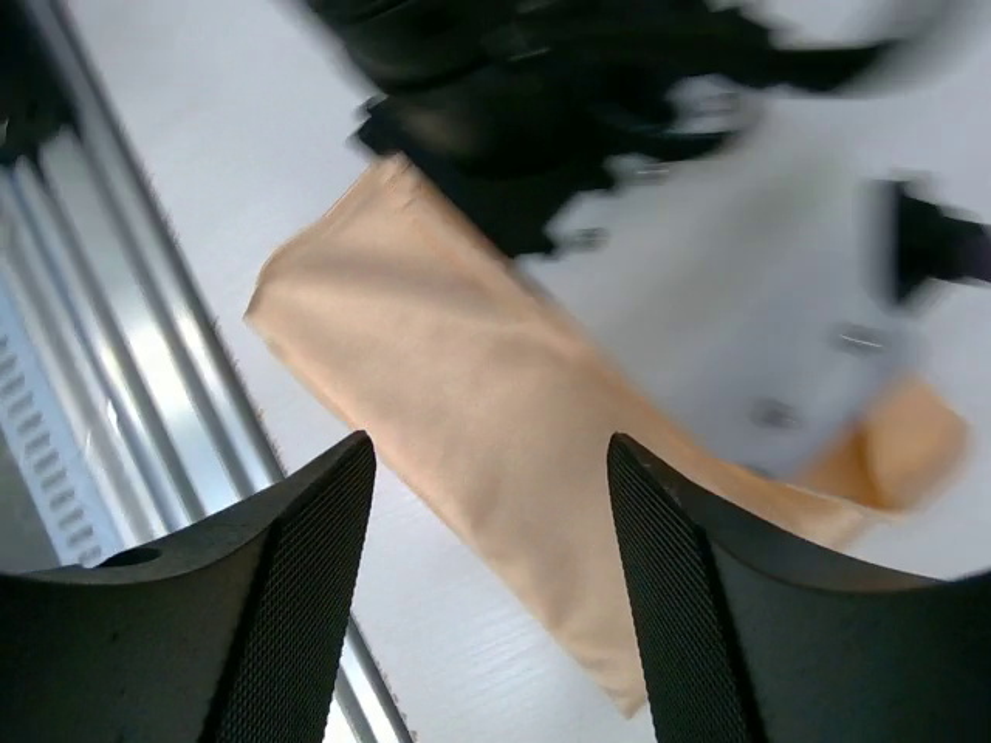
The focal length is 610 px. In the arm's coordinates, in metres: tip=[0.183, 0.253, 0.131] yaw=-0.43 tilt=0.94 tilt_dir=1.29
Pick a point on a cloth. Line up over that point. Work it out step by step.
Cloth: pixel (476, 387)
Going straight down, the gripper lands at: (548, 426)
Offset right in the image ≈ -0.033 m
Offset up in the image ≈ 0.017 m
Image right, in the arm's axes = (cos(yaw), sin(yaw)) = (cos(-0.43), sin(-0.43)) = (0.909, -0.417)
Image up, in the arm's axes = (-sin(yaw), cos(yaw)) = (0.417, 0.909)
Move = offset right × image right + offset up × image up = -0.033 × (0.909, -0.417) + 0.017 × (0.417, 0.909) = (-0.023, 0.029) m
Target = tip + move = (0.183, 0.253) + (-0.023, 0.029) = (0.160, 0.282) m
Distance to move = √((-0.023)² + 0.029²) = 0.037 m
Lined up already (within 0.02 m)? 0.037 ≥ 0.02, so no
